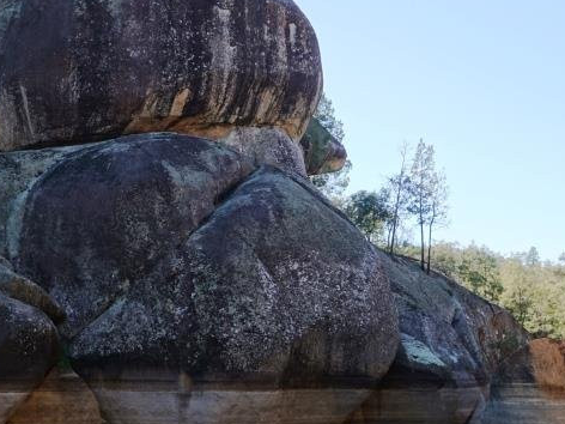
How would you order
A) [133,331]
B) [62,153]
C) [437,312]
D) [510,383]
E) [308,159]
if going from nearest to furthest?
[510,383] → [133,331] → [62,153] → [437,312] → [308,159]

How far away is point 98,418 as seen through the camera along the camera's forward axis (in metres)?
16.5

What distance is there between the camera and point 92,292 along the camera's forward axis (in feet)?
57.3

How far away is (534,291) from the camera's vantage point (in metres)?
39.2

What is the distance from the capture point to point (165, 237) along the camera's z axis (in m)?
17.7

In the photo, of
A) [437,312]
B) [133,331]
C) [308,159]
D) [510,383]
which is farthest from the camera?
[308,159]

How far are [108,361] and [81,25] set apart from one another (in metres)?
8.90

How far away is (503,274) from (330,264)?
2809 cm

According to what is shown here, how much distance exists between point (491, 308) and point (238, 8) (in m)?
12.2

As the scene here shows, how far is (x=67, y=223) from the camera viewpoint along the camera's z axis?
18076mm

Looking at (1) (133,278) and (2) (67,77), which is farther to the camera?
(2) (67,77)

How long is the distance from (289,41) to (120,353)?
11.1m

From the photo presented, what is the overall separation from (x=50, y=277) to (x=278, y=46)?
31.4ft

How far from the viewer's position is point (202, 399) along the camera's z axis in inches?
640

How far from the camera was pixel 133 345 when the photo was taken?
16474 mm

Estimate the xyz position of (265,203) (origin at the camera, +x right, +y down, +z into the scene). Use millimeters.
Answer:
(-345, -169, 18312)

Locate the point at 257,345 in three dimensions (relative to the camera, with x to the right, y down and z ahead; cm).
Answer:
(-43, 233, 1651)

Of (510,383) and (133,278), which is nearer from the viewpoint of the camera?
(510,383)

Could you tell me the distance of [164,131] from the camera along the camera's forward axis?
22.7 meters

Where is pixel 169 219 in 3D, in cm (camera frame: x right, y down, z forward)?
(-214, 14, 1783)

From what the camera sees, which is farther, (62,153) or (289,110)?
(289,110)

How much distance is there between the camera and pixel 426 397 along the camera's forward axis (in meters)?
19.9

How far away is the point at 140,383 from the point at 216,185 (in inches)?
180
